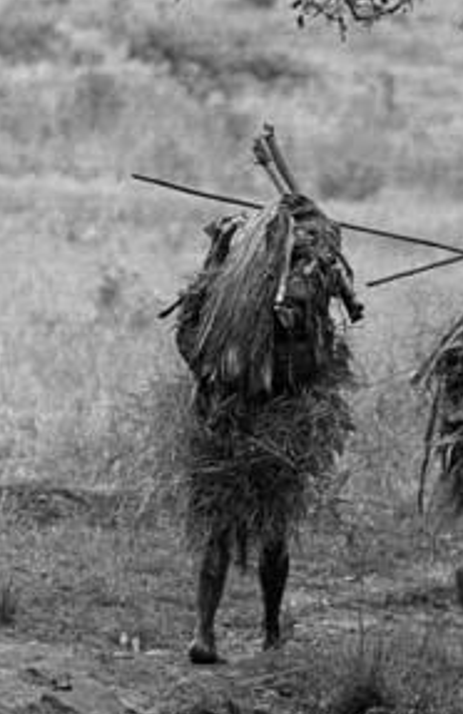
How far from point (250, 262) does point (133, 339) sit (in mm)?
10871

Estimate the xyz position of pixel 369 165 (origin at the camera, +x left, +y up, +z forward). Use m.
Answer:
(-2.08, 2.89, 36.36)

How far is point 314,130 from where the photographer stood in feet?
134

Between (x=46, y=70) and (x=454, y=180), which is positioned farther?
(x=46, y=70)

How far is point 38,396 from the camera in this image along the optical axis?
697 inches

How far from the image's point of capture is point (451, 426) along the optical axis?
11.4 metres

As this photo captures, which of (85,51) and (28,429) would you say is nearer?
(28,429)

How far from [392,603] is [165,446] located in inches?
83.3

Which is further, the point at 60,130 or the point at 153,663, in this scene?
the point at 60,130

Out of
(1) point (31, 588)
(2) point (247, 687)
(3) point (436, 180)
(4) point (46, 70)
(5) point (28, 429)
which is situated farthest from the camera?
(4) point (46, 70)

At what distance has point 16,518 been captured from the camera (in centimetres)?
1369

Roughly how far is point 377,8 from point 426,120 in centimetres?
3044

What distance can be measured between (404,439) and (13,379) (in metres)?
3.93

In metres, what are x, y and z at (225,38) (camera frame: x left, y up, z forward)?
(0.12, 6.29, 47.60)

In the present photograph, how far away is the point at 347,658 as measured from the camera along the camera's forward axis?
9.74 m

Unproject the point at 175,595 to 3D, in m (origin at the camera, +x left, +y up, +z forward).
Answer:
(0.27, -1.17, 11.93)

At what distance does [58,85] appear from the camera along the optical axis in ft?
138

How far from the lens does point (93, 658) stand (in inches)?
403

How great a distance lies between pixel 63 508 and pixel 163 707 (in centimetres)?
476

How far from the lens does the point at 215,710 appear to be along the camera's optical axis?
9092 millimetres

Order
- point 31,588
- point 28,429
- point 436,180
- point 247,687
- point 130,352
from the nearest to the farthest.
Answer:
point 247,687 < point 31,588 < point 28,429 < point 130,352 < point 436,180

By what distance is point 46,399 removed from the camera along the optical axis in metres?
17.7

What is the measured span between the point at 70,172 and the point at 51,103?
572 centimetres
